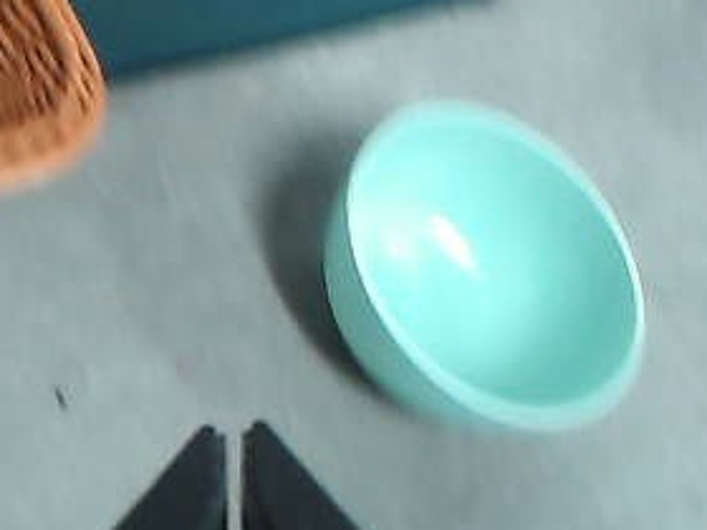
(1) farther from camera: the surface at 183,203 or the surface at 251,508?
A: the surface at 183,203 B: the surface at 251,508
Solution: A: the surface at 183,203
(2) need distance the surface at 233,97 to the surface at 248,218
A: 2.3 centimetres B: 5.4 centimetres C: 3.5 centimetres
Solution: B: 5.4 centimetres
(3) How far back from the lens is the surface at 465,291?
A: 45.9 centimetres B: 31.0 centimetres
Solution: A: 45.9 centimetres
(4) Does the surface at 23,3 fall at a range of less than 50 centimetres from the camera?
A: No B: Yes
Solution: B: Yes
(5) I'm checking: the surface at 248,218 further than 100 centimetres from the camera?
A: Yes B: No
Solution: B: No
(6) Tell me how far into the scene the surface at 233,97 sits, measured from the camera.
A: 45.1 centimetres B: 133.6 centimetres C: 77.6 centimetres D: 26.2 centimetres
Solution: A: 45.1 centimetres
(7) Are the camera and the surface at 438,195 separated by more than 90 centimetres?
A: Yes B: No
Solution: B: No
